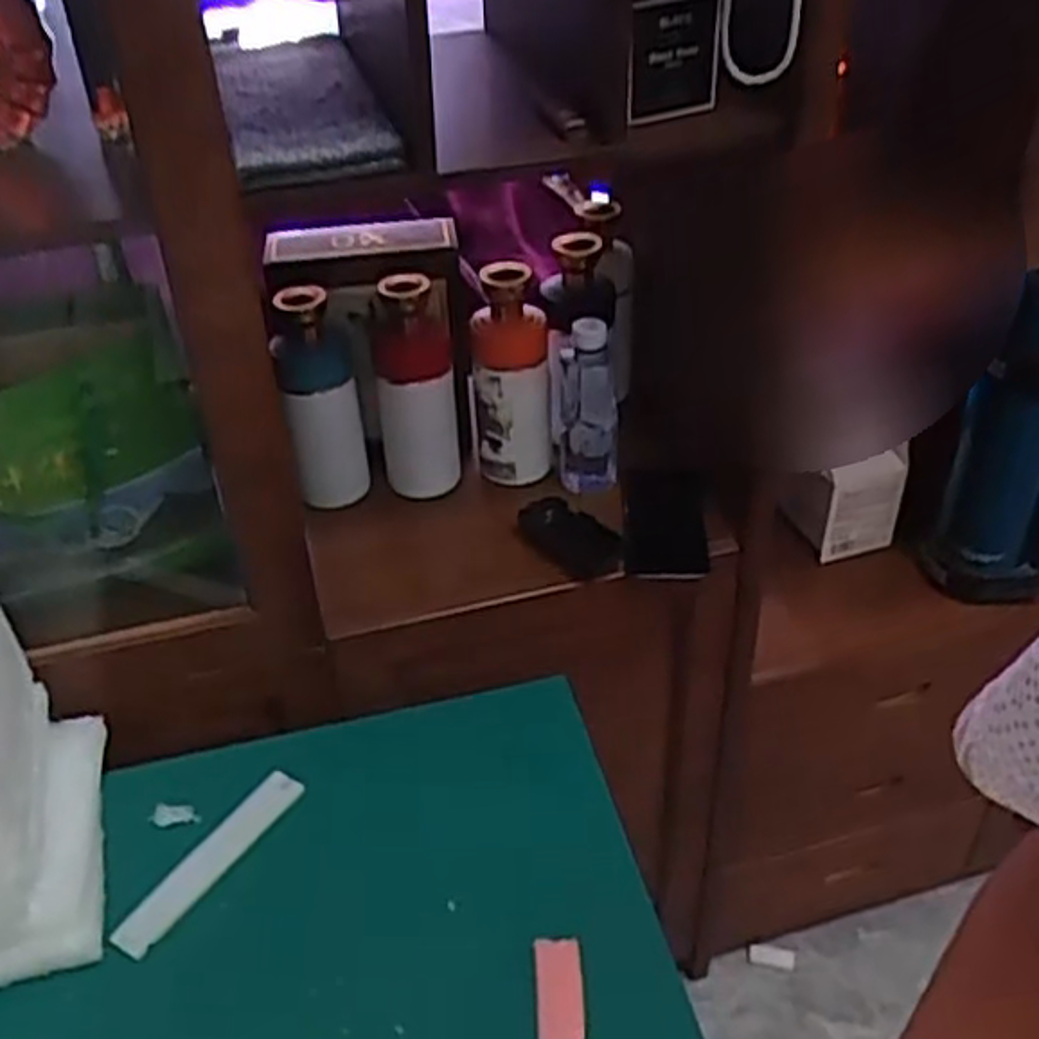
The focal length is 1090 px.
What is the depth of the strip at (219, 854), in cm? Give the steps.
Opposite edges: (292, 776), (120, 951)
True size ≈ 18.6 cm
Apparent size = √((292 − 120)² + (951 − 776)²) = 245 px
Depth = focal length × true size ÷ apparent size = 1090 × 18.6 ÷ 245 = 82.8 cm
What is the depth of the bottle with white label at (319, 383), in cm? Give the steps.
Opposite edges: (295, 286), (345, 507)
True size ≈ 22.0 cm
Apparent size = √((345 − 295)² + (507 − 286)²) = 227 px
Depth = focal length × true size ÷ apparent size = 1090 × 22.0 ÷ 227 = 105.6 cm
